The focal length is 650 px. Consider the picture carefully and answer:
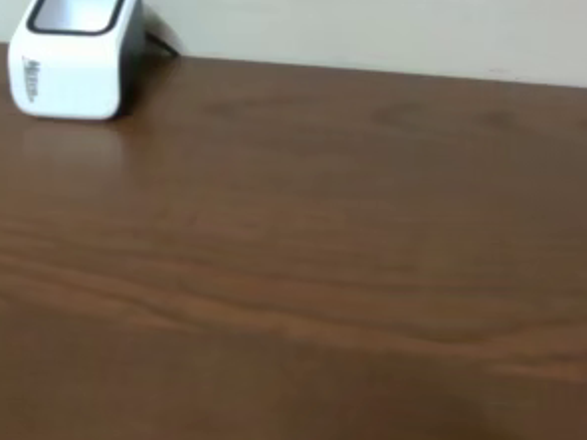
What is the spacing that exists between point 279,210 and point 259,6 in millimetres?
245

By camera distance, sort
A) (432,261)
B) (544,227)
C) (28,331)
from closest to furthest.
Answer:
(28,331) → (432,261) → (544,227)

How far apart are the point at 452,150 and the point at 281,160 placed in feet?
0.415

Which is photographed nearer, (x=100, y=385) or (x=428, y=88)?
(x=100, y=385)

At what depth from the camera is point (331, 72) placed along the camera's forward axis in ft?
1.917

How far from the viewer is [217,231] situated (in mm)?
388

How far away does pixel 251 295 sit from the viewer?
34.4cm

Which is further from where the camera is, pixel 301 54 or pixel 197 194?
pixel 301 54

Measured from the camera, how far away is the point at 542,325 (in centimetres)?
33.8

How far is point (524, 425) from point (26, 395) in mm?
219

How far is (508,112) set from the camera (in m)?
0.532

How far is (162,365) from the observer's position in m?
0.304

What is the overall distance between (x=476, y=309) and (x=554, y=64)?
316 mm

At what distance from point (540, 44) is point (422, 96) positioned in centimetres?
11.2

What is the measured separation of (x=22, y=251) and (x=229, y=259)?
0.120m

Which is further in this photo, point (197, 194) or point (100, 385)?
point (197, 194)

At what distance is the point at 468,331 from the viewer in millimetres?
332

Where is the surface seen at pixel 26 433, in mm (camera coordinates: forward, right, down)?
(270, -113, 90)

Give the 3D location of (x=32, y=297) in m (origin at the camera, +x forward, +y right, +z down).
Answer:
(0.335, -0.138, 0.041)

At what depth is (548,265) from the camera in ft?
1.235

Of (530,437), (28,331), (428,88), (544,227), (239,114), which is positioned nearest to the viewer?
(530,437)

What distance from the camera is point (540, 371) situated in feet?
1.028

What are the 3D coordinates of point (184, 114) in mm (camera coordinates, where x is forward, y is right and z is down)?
(509, -88, -85)
